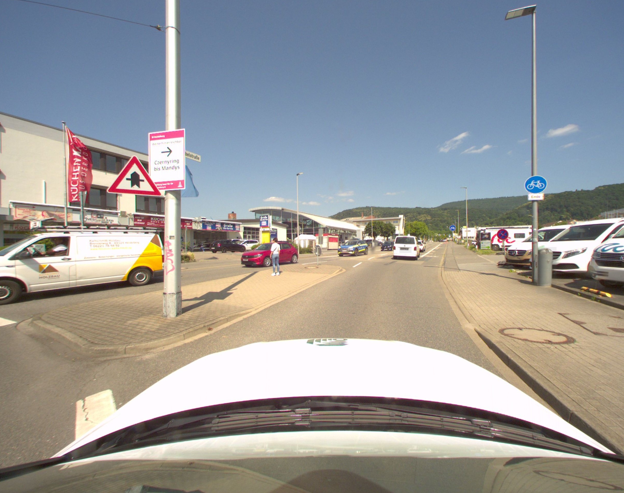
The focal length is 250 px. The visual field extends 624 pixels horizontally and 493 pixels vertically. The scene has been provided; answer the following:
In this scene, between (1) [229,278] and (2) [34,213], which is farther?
(2) [34,213]

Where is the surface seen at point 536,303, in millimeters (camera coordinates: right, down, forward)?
(5224, 1304, 5555)

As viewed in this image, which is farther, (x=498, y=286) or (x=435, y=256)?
(x=435, y=256)

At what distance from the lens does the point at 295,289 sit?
818 cm

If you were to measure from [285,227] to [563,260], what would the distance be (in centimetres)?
4348

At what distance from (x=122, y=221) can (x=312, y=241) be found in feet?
98.5

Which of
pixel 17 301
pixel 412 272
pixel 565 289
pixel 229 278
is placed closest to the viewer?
pixel 565 289

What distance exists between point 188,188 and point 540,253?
11.4 metres

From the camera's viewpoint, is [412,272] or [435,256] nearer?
[412,272]

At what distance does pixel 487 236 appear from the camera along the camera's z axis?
25.2 metres

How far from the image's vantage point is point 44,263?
750 cm

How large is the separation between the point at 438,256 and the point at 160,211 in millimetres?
30841

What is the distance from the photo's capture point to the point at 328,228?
180 ft

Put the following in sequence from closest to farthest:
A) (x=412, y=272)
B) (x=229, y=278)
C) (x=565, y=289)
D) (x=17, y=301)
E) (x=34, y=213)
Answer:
(x=565, y=289), (x=17, y=301), (x=229, y=278), (x=412, y=272), (x=34, y=213)

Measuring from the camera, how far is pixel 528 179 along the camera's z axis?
26.3 feet

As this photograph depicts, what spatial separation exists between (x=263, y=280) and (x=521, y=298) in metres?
8.07

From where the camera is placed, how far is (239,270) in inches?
516

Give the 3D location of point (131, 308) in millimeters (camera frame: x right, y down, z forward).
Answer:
(-3844, 1319, 5573)

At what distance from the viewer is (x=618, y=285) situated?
20.3 ft

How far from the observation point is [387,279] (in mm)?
9959

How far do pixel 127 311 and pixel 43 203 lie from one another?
24.8 meters

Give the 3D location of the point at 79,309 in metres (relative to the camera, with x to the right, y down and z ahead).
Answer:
(-5.36, 1.43, 6.08)

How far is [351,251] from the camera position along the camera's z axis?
24.2m
